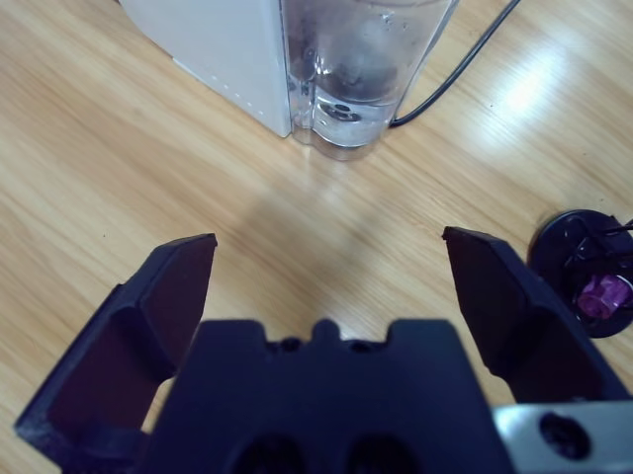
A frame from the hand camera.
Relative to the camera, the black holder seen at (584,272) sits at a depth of 23 cm.
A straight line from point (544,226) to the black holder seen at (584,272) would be 5 cm long.
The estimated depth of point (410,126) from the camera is 27 cm.
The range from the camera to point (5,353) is 22 cm.
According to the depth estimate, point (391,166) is 26 cm from the camera.
